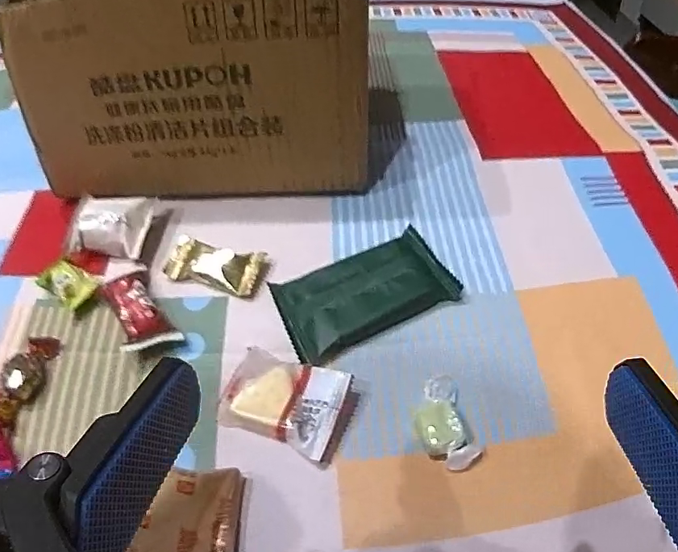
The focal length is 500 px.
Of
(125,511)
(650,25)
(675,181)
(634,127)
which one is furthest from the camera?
(650,25)

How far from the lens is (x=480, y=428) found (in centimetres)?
21.7

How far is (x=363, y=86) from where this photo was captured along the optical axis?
25.7cm

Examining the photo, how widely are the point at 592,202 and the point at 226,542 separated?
0.30m

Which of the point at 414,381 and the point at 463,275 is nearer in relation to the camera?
the point at 414,381

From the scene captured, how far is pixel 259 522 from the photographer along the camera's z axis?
0.645ft

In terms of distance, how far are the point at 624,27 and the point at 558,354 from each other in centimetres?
272.4

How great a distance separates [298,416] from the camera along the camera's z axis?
0.717 feet

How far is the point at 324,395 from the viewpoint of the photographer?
0.22 meters

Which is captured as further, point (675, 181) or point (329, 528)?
point (675, 181)

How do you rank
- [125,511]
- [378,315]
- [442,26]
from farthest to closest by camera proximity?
[442,26] → [378,315] → [125,511]

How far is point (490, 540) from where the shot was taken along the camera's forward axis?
18.3cm

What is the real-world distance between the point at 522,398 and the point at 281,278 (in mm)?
145

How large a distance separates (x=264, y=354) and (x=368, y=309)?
0.06 m

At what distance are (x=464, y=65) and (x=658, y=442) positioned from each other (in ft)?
1.40

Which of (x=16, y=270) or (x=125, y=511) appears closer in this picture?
(x=125, y=511)

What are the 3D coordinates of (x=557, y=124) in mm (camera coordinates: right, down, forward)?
(177, -121, 363)

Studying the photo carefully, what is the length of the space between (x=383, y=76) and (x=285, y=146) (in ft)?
0.61

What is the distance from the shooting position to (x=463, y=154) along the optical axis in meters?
0.34

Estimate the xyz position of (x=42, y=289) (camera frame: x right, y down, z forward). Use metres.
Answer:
(-0.193, 0.014, 0.282)

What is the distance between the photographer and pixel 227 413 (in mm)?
225

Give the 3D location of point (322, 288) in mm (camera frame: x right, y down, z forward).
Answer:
(-9, 7, 263)

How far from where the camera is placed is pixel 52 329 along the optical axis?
264 millimetres
